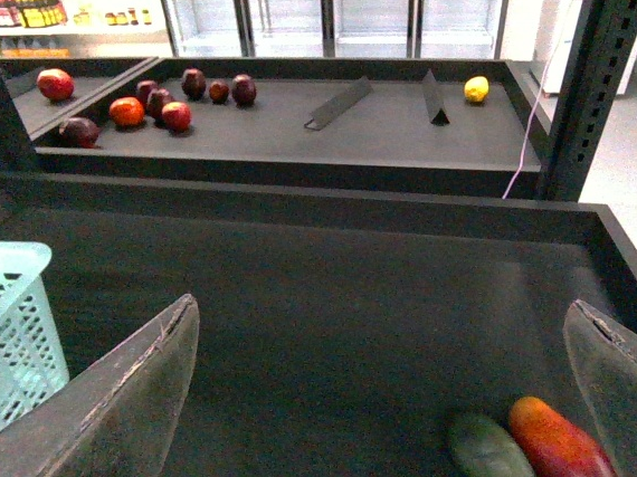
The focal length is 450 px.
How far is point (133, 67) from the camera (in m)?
1.47
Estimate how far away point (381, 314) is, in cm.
63.8
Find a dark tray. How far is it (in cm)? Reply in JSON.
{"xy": [364, 314], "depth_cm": 63.8}
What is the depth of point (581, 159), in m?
0.72
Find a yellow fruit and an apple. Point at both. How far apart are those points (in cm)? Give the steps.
Yellow fruit: pixel (476, 86), depth ≈ 128.4 cm
Apple: pixel (55, 83), depth ≈ 140.1 cm
Difference across the image ≈ 130.2 cm
Depth difference = 140.1 − 128.4 = 11.7 cm
Distance = √(difference across the image² + depth difference²) = √(130.2² + 11.7²) = 130.7 cm
